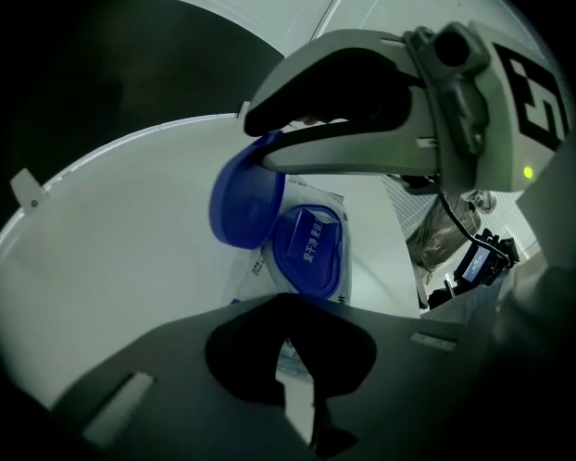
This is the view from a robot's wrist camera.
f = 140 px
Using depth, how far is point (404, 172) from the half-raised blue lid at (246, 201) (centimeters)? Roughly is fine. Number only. 9
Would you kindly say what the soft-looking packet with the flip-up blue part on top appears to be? It appears to be a pack of wet wipes.
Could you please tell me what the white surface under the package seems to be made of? It seems to be made of smooth, hard plastic or a similarly coated board.
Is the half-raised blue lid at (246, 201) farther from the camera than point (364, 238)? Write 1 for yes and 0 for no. 0
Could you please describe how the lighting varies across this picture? The lighting is uneven, with a fairly bright middle and very dark areas around the edges and corners.
